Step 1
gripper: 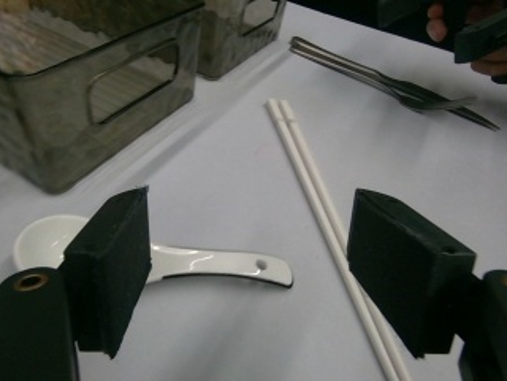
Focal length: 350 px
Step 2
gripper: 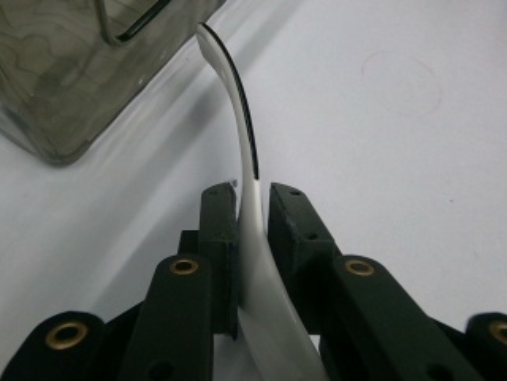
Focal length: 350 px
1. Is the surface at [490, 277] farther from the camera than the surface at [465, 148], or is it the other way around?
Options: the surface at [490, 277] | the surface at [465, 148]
the surface at [465, 148]
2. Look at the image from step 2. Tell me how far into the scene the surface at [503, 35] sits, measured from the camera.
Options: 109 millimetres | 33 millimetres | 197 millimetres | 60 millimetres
197 millimetres
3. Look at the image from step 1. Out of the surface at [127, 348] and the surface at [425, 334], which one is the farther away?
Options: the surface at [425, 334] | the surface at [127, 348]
the surface at [127, 348]
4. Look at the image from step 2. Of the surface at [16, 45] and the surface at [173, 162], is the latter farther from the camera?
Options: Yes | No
Yes
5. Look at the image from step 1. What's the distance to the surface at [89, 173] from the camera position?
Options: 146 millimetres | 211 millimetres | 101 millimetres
211 millimetres
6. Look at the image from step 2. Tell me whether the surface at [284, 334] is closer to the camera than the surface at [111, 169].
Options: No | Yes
Yes
